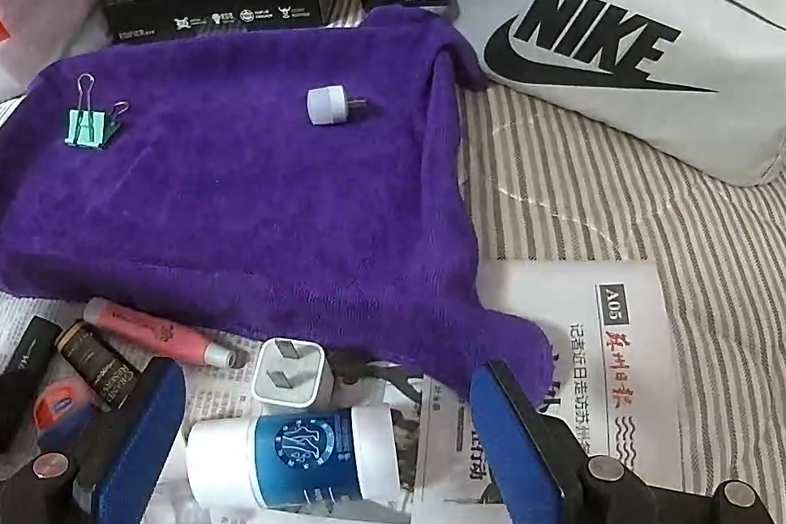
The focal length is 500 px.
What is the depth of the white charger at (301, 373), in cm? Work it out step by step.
True span ≈ 3.1 cm
Edges: (252, 377), (332, 372)
Span in the image = √((332 − 252)² + (377 − 372)²) = 80 px
Depth = focal length × true span / span in the image = 500 × 3.1 / 80 = 19.4 cm
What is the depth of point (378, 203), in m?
0.26
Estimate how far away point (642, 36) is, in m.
0.21
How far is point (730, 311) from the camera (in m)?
0.19
